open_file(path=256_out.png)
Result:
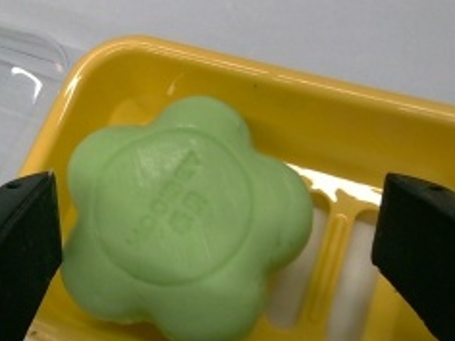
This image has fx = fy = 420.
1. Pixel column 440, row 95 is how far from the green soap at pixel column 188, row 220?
10.9 centimetres
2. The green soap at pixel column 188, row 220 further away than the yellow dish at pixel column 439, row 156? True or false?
false
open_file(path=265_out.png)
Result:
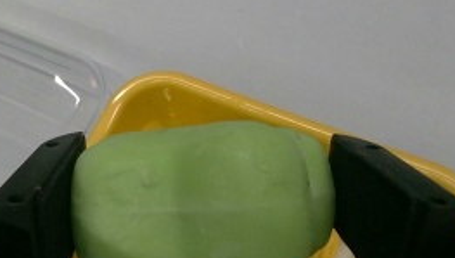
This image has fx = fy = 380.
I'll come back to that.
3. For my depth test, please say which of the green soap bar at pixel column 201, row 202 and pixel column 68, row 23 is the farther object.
pixel column 68, row 23
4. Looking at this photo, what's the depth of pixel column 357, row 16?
19.7 centimetres
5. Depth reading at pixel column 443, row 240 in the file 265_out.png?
7.3 centimetres
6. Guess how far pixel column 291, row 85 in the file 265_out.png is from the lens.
18.0 centimetres
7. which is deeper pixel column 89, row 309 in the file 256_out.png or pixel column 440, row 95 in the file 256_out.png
pixel column 440, row 95 in the file 256_out.png
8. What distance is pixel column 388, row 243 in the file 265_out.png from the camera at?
7.8 centimetres
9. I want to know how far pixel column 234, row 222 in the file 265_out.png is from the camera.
7.0 centimetres
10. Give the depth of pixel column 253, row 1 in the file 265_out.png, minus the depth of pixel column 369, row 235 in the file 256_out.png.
6.5 centimetres
